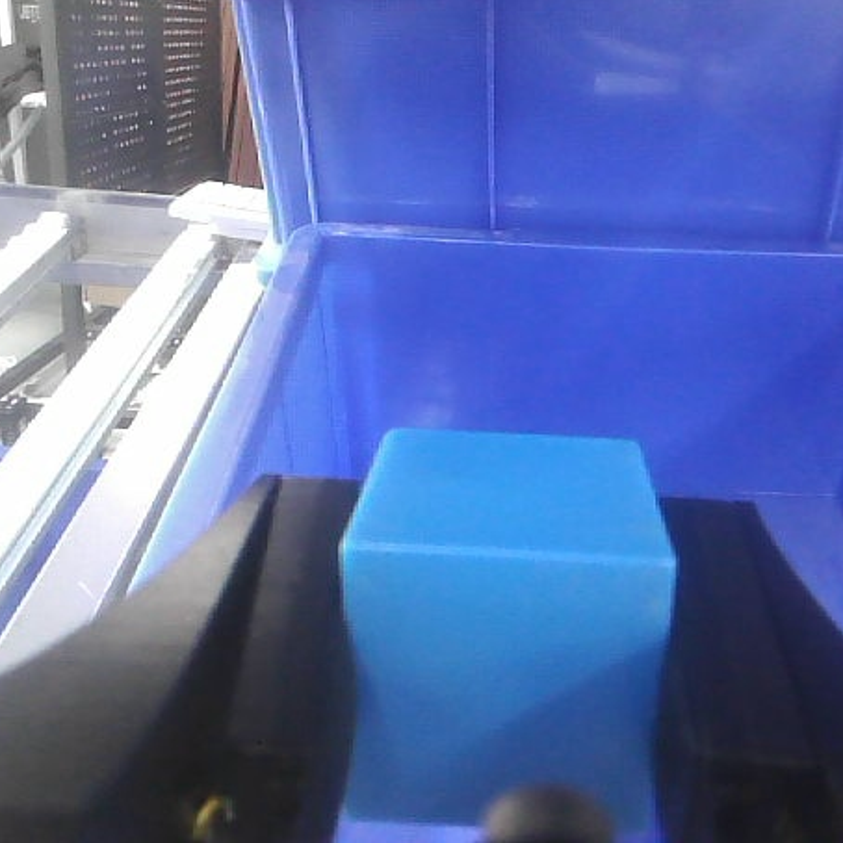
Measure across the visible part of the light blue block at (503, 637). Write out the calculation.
Actual span ≈ 4.1 cm
Edges: (492, 798), (518, 435)
Span in the image = √((518 - 492)² + (798 - 435)²) = 364 px
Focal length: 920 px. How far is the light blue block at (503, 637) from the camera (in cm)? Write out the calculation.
Depth = focal length · actual span / span in the image = 920 · 4.1 / 364 = 10.4 cm
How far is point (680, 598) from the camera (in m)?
0.092
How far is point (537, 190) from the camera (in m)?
0.494
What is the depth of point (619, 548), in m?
0.092
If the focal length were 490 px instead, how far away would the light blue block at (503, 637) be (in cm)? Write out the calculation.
Depth = focal length · actual span / span in the image = 490 · 4.1 / 364 = 5.5 cm
